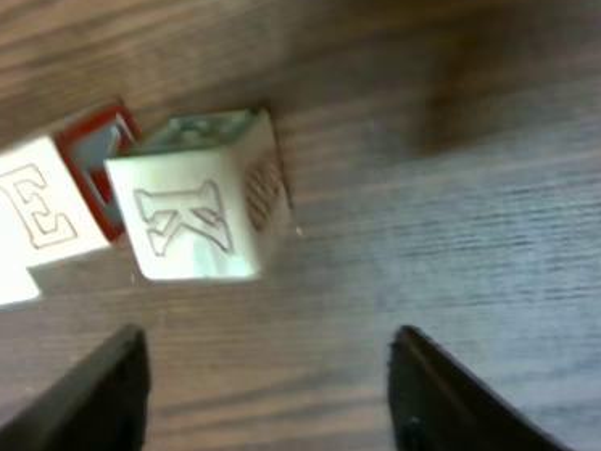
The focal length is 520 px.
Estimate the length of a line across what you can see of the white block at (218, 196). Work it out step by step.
True span ≈ 3.9 cm
Edges: (124, 217), (283, 183)
Span in pixels = sqrt((283 - 124)^2 + (217 - 183)^2) = 163 px
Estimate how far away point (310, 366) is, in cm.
15.7
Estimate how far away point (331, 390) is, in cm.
15.8
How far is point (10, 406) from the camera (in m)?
0.216
